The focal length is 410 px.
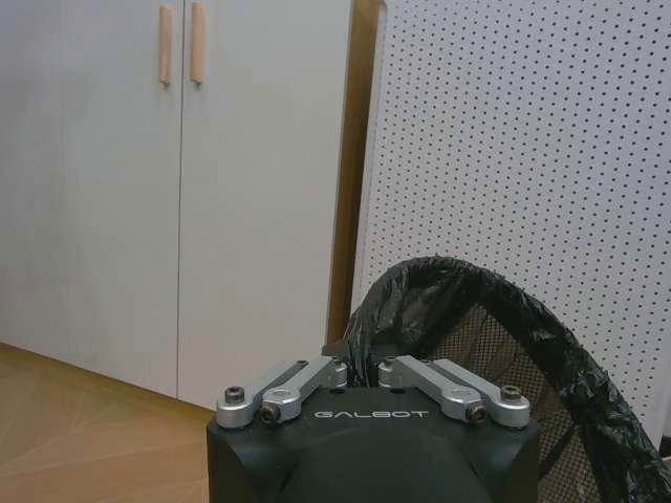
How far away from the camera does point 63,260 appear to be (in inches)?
41.48

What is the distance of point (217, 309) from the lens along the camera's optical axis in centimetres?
91.6

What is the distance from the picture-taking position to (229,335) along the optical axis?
91.4 cm

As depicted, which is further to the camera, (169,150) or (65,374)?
(65,374)

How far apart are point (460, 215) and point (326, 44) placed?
39.5 cm

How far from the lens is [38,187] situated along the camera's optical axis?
1050 millimetres

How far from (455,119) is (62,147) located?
0.927 metres

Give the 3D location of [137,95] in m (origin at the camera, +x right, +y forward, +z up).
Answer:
(-0.440, 0.910, 0.360)

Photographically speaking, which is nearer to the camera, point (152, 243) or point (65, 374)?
point (152, 243)

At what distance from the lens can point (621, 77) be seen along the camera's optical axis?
1.920 ft

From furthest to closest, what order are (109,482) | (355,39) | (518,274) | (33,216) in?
(33,216) → (109,482) → (355,39) → (518,274)

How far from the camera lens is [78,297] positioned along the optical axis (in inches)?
41.50

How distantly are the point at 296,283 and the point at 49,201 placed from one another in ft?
2.318

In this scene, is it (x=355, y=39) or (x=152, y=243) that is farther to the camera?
(x=152, y=243)

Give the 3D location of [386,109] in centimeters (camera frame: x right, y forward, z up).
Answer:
(8.6, 71.2, 25.6)

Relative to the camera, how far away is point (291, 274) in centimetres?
83.8

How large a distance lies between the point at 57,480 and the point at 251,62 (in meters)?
0.910

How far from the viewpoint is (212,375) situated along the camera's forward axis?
0.945m

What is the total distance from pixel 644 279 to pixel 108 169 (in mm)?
1081

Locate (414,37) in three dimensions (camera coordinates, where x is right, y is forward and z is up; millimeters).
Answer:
(129, 680, 365)

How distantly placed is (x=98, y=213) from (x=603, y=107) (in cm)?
105.1

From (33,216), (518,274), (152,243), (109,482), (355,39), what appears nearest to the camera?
(518,274)

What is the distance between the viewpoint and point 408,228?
0.724 metres
